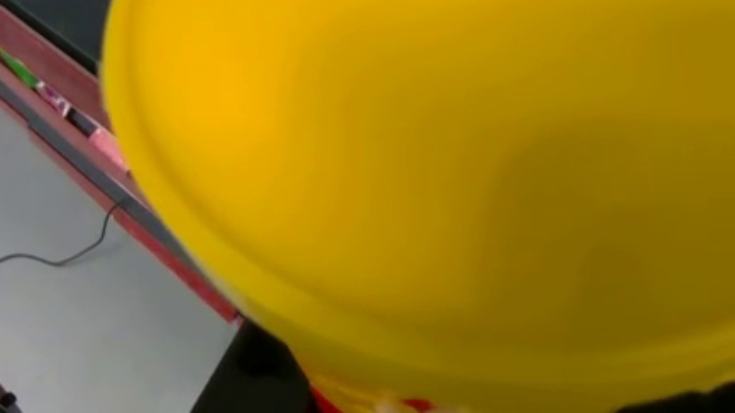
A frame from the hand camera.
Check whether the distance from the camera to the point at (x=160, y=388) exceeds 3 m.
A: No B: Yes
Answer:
A
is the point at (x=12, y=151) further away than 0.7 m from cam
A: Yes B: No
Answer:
A
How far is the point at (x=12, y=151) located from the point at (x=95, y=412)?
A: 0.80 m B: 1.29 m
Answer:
A
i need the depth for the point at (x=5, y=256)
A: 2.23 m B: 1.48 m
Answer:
B
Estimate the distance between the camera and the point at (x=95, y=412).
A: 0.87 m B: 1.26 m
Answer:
B
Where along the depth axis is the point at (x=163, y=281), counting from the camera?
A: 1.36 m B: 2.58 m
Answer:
A
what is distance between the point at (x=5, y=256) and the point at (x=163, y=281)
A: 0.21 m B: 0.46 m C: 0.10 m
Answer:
B
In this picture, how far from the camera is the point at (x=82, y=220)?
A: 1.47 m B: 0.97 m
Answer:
A
